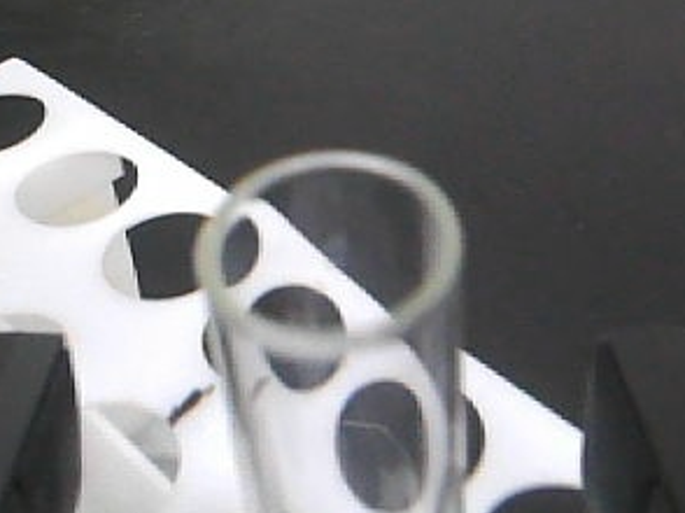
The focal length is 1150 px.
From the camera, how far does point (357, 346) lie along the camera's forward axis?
0.291ft

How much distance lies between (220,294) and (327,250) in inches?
0.95

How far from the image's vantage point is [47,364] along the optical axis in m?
0.106

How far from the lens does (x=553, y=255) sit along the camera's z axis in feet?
1.073

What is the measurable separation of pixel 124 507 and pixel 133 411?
1.6 cm

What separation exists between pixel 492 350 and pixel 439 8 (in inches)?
6.82

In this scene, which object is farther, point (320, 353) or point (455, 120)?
point (455, 120)

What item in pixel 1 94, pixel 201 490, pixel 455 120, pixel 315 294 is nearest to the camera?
pixel 315 294

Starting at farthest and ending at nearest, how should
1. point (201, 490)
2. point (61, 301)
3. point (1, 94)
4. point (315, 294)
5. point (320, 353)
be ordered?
point (1, 94), point (61, 301), point (201, 490), point (315, 294), point (320, 353)

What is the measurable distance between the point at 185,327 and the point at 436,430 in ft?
0.315

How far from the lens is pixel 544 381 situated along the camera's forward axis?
0.294 m

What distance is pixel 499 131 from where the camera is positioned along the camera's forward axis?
37.0 centimetres

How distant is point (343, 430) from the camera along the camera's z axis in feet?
0.308

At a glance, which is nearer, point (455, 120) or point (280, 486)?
point (280, 486)

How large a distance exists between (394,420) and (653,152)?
28.3 cm

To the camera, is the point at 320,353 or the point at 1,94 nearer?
the point at 320,353

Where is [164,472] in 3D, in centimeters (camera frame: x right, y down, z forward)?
(-2.5, 3.0, 16.7)

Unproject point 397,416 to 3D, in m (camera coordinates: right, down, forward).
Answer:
(0.004, 0.012, 0.094)

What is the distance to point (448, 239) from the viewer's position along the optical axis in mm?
95

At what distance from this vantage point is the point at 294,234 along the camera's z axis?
0.372 feet

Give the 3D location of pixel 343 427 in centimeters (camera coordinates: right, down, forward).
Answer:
(0.0, 1.3, 9.4)

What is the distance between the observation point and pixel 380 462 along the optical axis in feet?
0.318
